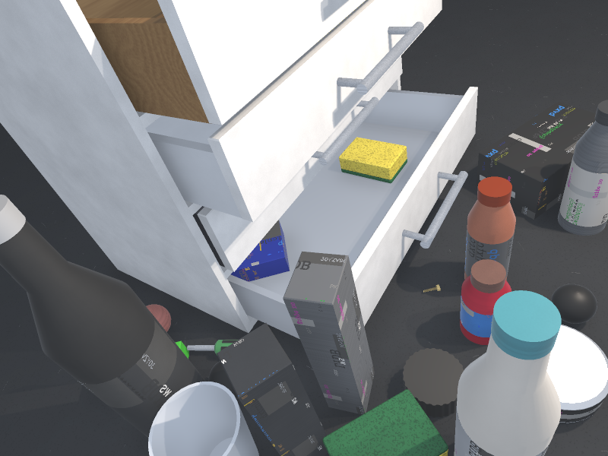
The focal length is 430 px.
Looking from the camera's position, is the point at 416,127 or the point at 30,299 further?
the point at 416,127

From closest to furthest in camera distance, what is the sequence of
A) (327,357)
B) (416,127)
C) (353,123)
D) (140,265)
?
(327,357)
(353,123)
(140,265)
(416,127)

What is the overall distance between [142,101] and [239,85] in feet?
0.276

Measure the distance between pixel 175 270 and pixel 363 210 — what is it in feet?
0.878

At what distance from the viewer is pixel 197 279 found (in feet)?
1.602

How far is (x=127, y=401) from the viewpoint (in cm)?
36.2

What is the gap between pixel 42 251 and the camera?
0.938 ft

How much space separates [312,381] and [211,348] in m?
0.127

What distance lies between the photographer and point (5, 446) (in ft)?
1.597

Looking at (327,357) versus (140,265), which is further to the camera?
(140,265)

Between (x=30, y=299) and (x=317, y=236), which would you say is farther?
(x=317, y=236)

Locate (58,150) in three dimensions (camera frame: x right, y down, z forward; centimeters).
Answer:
(-25.1, -8.0, 44.4)

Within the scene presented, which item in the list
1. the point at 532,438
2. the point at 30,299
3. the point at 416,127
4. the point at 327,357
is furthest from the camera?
the point at 416,127

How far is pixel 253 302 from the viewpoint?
1.605 feet

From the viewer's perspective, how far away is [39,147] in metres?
0.470

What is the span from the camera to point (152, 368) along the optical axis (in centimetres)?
36.0

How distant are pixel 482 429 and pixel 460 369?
5.90 inches

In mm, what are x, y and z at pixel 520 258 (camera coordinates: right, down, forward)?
(257, 37, 513)

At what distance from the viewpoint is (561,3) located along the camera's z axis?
96.9 centimetres

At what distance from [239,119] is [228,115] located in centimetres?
2.7

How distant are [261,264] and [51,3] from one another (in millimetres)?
347

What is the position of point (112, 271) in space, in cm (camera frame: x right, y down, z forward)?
(-29.2, 6.6, 65.8)

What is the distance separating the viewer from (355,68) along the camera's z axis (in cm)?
43.2
